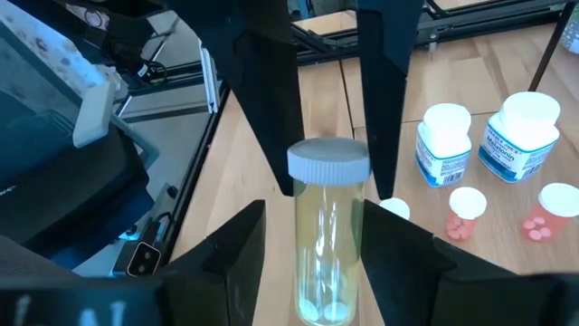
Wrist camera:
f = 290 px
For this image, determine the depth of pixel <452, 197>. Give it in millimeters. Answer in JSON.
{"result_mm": 247}
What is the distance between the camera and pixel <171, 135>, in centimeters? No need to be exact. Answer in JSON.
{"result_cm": 205}
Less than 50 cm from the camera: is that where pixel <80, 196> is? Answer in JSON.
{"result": false}
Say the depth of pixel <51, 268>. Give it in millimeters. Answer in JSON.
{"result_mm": 785}
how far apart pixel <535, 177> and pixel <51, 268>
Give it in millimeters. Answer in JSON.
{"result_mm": 1066}
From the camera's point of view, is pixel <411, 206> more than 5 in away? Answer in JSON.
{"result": true}
